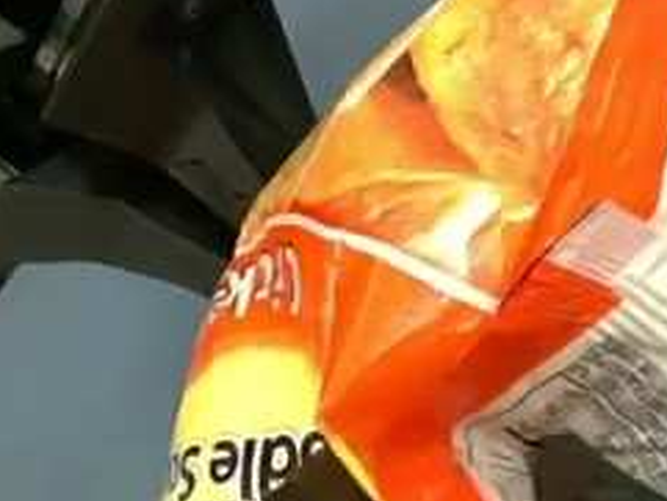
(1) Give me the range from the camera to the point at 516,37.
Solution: roughly 10 centimetres
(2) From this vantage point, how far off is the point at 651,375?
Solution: roughly 9 centimetres
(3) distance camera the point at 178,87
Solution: roughly 16 centimetres
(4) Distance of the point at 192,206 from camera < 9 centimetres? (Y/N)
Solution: N
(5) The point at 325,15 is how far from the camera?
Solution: roughly 23 centimetres
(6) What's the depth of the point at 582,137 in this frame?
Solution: roughly 9 centimetres
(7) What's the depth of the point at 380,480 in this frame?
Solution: roughly 9 centimetres
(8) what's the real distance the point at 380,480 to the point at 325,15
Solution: roughly 16 centimetres
